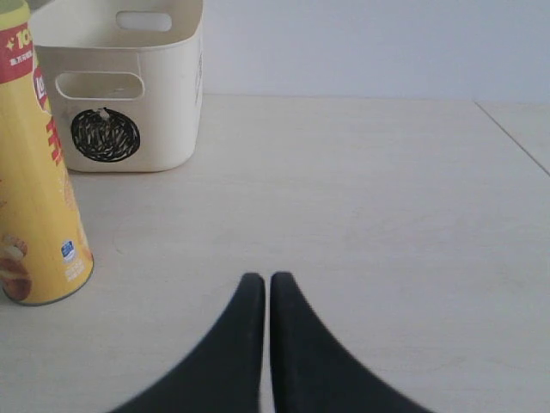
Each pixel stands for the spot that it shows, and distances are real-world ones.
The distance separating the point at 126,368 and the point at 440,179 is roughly 0.381 m.
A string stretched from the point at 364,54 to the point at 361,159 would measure 0.202 m.
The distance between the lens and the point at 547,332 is 0.325 m.
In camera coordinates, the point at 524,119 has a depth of 0.638 m.
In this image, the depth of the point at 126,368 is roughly 0.287 m.
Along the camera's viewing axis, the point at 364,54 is 0.636 m out.
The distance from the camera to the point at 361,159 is 0.522 m.
